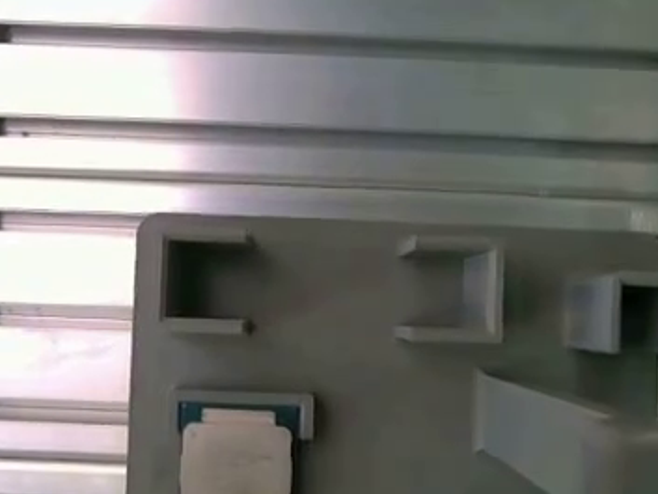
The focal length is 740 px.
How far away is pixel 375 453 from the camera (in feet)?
0.987

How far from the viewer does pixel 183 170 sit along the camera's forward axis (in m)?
0.313

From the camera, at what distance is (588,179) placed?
0.322 metres

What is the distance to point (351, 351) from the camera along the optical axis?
30.3 centimetres

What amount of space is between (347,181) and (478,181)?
55mm

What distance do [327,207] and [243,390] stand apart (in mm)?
84

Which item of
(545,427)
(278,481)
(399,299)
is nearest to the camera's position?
(545,427)

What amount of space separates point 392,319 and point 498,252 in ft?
0.186

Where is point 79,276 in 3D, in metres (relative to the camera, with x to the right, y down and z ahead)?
(-0.105, 0.013, 0.306)

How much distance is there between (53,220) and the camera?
309mm

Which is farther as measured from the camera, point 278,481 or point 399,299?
point 399,299

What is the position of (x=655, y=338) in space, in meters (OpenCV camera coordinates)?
(0.124, 0.035, 0.287)

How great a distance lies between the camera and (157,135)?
0.313 meters

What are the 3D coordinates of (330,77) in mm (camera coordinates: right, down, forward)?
(1, -72, 319)

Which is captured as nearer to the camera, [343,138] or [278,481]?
[278,481]

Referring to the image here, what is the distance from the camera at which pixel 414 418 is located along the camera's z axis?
30.3 cm

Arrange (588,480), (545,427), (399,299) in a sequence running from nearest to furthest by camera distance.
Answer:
(588,480), (545,427), (399,299)

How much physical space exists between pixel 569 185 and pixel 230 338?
0.157 m

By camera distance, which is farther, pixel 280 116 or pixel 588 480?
pixel 280 116

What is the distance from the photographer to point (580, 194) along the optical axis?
1.056ft

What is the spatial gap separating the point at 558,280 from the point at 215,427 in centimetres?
15.3

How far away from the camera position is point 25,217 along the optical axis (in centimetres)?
30.9

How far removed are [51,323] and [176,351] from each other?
0.056 metres
